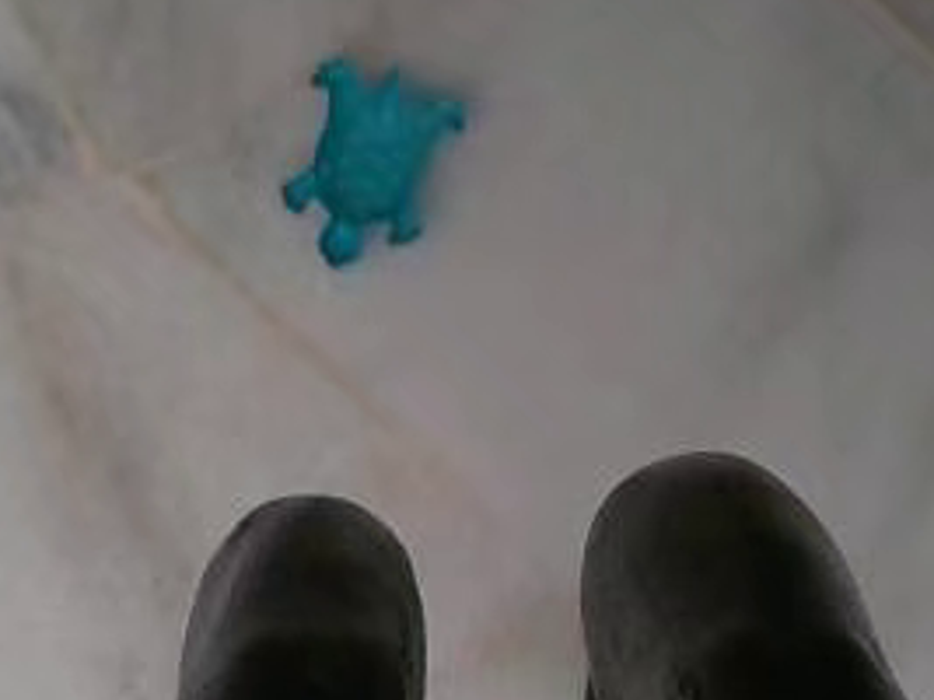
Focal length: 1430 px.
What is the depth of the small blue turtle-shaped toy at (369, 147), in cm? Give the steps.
Actual span ≈ 9.3 cm
Edges: (325, 260), (400, 72)
Apparent span = √((400 − 325)² + (260 − 72)²) = 202 px
Depth = focal length × actual span / apparent span = 1430 × 9.3 / 202 = 65.8 cm
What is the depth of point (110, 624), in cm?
68.7
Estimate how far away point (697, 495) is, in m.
0.09
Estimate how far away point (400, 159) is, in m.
0.65
